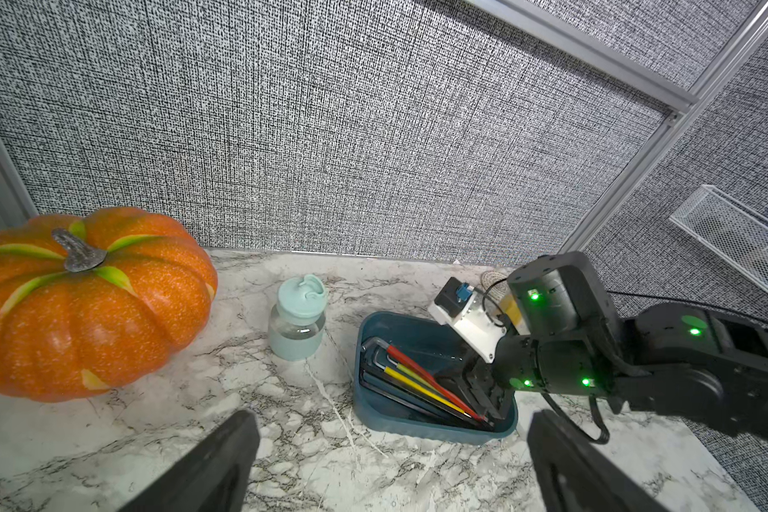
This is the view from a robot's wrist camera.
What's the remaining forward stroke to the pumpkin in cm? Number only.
17.2
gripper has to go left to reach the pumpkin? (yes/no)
yes
